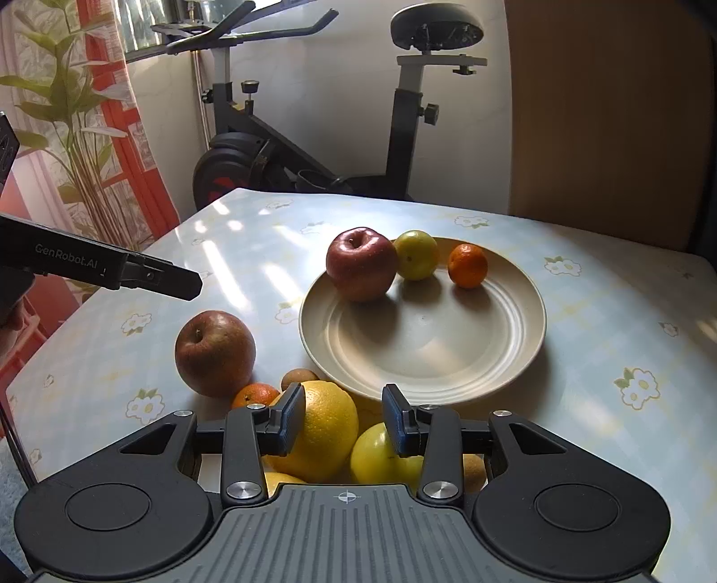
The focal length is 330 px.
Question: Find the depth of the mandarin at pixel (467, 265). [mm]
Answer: 279 millimeters

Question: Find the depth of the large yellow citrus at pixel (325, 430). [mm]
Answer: 169 millimeters

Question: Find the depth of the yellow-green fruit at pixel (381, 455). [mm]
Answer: 157 millimeters

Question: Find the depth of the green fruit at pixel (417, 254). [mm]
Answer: 294 millimeters

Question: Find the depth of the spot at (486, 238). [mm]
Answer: 368 millimeters

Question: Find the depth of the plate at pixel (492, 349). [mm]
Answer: 238 millimeters

